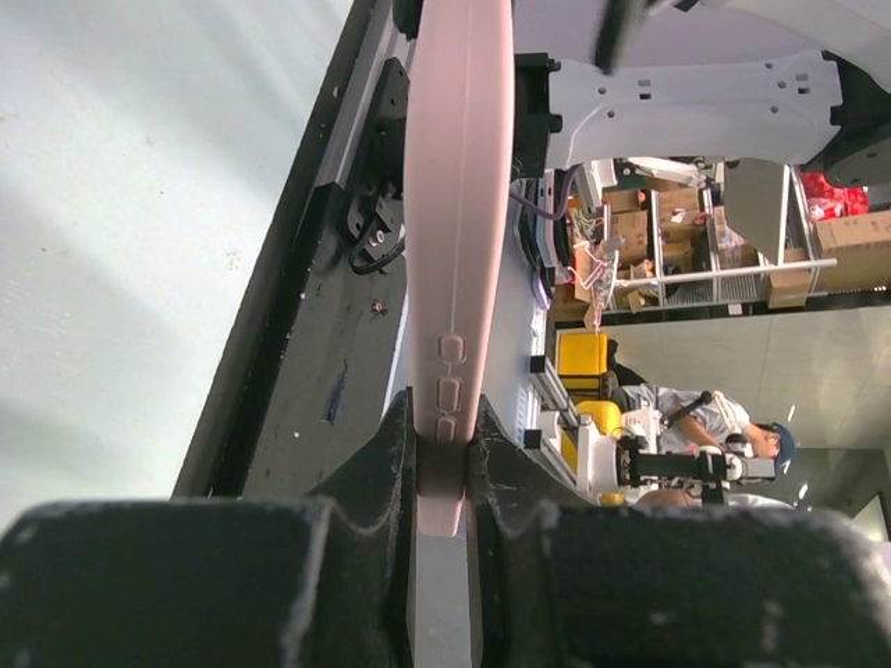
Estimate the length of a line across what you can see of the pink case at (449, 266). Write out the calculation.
Actual size ≈ 1.2 cm
Edge pixels: (409, 264), (498, 269)
Size in the image = sqrt((498 - 409)^2 + (269 - 264)^2) = 89 px
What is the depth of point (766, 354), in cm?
445.0
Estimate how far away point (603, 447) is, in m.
1.061
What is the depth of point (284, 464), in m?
0.332
